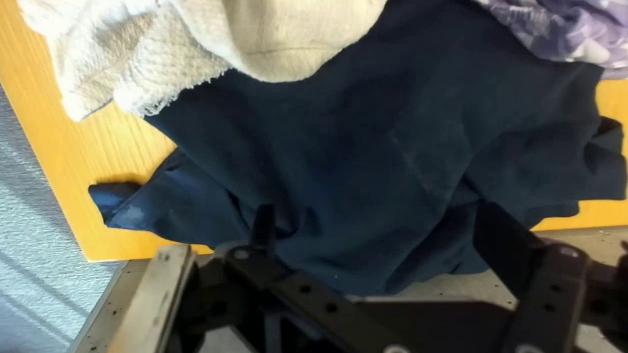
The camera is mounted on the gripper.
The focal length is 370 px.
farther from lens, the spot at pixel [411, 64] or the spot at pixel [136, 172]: spot at pixel [136, 172]
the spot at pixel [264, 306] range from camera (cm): 9.6
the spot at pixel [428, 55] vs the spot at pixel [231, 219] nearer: spot at pixel [428, 55]
